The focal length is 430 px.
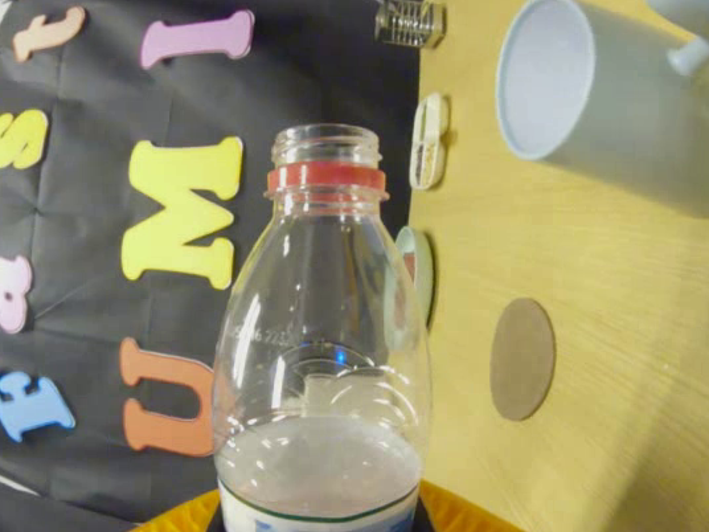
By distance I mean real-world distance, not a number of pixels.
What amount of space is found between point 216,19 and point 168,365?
0.983 m

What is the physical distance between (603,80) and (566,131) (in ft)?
0.081

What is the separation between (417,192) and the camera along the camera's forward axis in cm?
69.4

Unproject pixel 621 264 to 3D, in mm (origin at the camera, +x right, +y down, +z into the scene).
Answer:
(151, -6, 213)

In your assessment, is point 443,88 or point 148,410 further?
point 148,410

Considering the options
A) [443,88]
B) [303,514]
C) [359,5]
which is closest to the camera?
[303,514]

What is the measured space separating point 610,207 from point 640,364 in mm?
110

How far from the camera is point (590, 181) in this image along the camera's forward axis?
256 mm

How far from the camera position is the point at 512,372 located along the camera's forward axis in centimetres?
31.5

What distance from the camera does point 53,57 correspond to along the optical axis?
90.6cm

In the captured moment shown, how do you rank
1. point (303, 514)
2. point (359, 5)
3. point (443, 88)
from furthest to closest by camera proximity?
point (359, 5) > point (443, 88) > point (303, 514)

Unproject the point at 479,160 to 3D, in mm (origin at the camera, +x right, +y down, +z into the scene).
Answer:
(139, -135, 455)

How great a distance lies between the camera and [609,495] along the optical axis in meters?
0.165

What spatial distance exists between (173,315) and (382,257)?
2.988 feet

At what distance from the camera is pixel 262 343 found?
9.2 centimetres

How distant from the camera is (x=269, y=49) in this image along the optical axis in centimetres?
86.9

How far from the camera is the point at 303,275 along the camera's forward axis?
95mm

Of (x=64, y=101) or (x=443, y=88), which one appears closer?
(x=443, y=88)

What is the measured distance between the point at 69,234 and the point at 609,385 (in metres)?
1.140

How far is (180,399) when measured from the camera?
0.910 metres

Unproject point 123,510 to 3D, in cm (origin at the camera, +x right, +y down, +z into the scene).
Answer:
(-65.6, 79.4, 92.6)

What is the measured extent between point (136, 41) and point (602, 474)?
127.6 centimetres

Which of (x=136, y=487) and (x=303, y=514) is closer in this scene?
(x=303, y=514)
